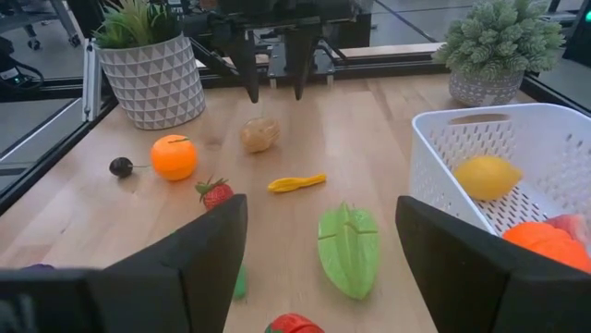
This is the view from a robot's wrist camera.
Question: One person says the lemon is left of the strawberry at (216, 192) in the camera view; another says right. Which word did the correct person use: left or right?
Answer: right

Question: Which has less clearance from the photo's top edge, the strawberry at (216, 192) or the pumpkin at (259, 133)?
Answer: the pumpkin

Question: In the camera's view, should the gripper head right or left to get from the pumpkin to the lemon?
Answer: right

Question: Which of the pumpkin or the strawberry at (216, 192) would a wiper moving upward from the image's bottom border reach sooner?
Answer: the strawberry

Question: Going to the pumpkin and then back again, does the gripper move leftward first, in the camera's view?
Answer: yes

